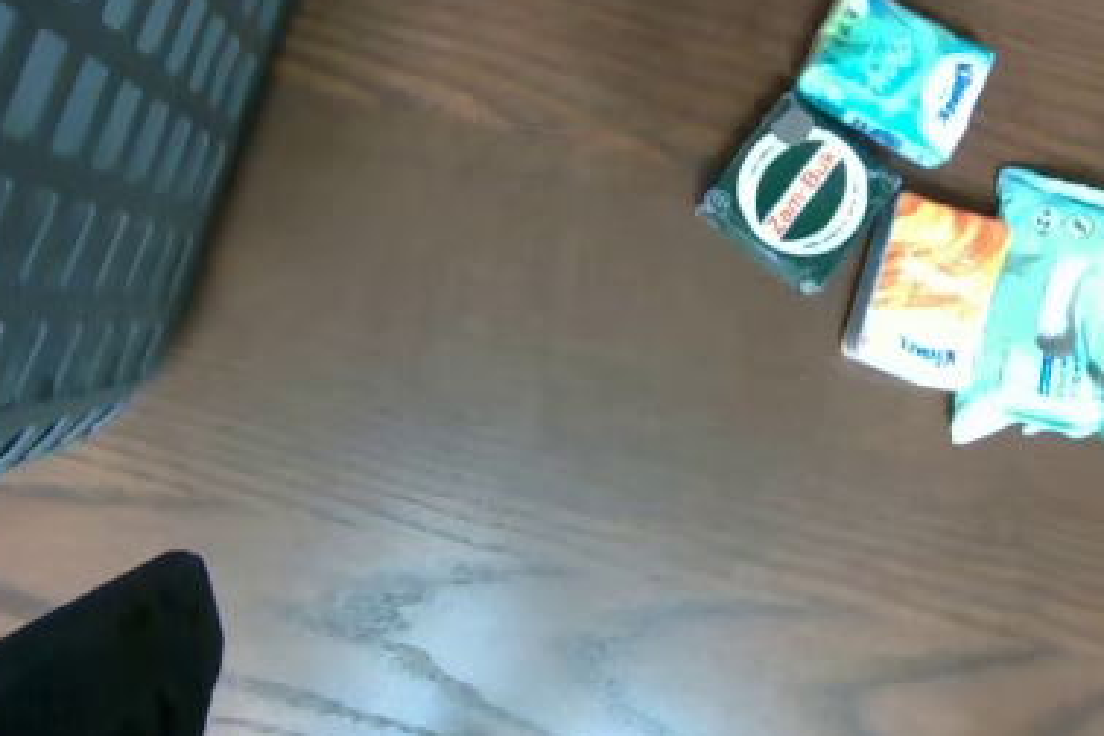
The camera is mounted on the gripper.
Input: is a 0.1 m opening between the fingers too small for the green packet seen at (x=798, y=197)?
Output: No
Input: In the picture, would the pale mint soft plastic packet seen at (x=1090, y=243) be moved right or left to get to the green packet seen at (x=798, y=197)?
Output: Left
